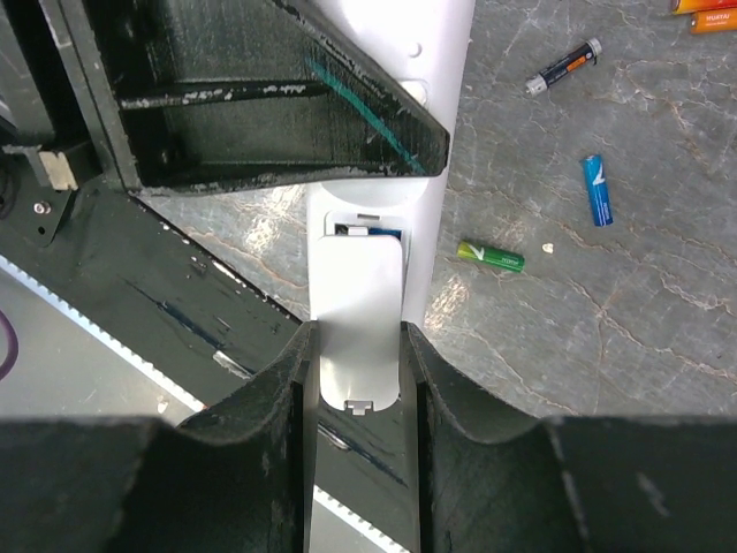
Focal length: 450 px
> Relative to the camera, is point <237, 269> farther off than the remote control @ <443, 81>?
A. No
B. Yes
B
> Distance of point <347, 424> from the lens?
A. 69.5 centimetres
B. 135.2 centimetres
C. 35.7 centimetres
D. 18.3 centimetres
C
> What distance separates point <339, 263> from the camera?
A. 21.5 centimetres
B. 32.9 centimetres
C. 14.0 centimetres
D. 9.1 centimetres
C
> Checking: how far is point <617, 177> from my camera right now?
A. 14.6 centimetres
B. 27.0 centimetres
B
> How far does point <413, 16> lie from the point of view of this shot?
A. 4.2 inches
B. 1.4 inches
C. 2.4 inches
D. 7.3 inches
A
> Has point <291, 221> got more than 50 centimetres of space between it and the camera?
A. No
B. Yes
A
